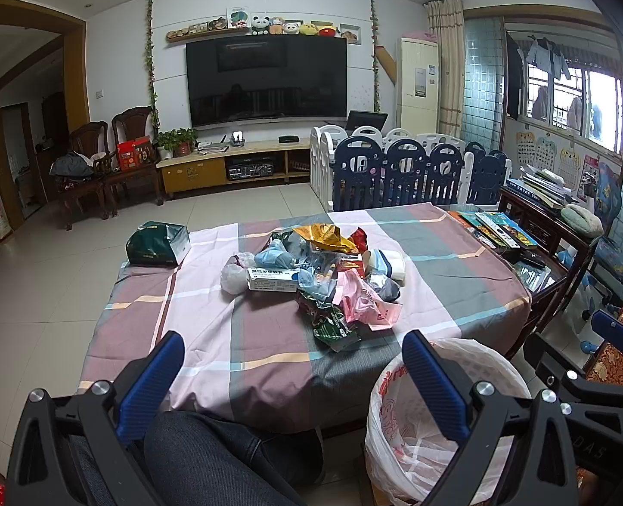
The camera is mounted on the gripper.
Input: distance between the dark green tissue box at (157, 243) and the crumpled pink plastic bag at (361, 303)? Answer in centimetres. Tell me briefly.
Output: Roughly 48 cm in a straight line.
Input: Let me know the depth of the white rectangular medicine box at (272, 279). Answer in centimetres. Tell me briefly.
Output: 47 cm, roughly.
Input: the depth at the dark green tissue box at (157, 243)? Answer in centimetres. Tell me briefly.
Output: Somewhere near 56 cm.
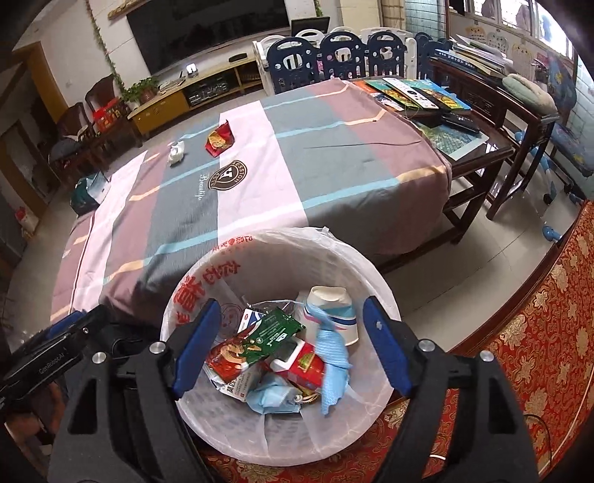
Input: distance between the white bag-lined plastic bin at (371, 282) and the spot at pixel (157, 148)? Answer in centimetres. Tell me briefly.
Output: Roughly 71 cm in a straight line.
Input: Let me know the depth of the white bag-lined plastic bin at (371, 282). Answer in centimetres. Tell me briefly.
Output: 23 cm, roughly.
Input: the depth at the spot at pixel (487, 282)? Answer in centimetres. Tell me briefly.
Output: Somewhere near 60 cm.
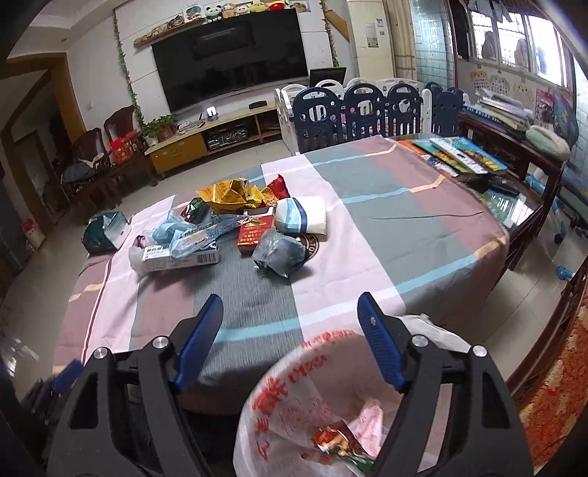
Input: distance between the bench at (367, 228) and the spot at pixel (114, 120)? Answer in centimetres. Tell me briefly.
Output: Roughly 309 cm in a straight line.
Input: Let me know the depth of the spot at pixel (139, 205). Answer in centimetres. Tell me briefly.
Output: 188 cm, roughly.
Input: the depth at the bench at (367, 228)? Answer in centimetres. Tell me briefly.
Output: Somewhere near 36 cm.
